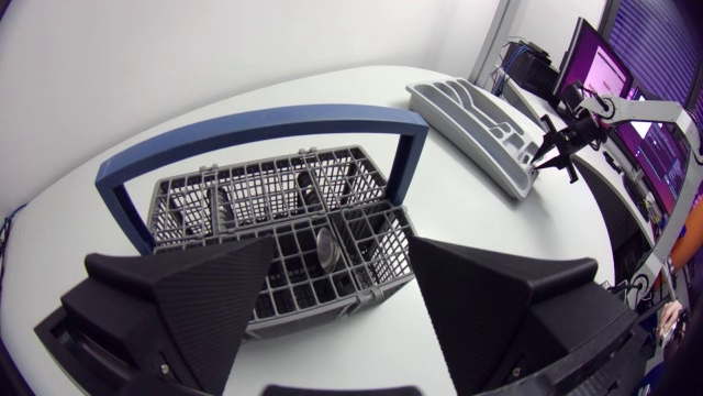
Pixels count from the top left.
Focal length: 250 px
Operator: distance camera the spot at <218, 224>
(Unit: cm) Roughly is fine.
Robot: approx. 18 centimetres
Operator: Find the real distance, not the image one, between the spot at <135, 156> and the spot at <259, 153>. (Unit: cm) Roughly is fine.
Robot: approx. 31 centimetres
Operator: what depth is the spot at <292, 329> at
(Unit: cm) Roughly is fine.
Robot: approx. 21 centimetres
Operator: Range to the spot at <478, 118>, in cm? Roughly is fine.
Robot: approx. 61 centimetres
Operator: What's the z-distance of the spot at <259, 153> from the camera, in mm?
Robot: approx. 402 millimetres
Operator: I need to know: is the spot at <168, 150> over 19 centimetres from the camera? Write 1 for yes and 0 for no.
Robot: 0
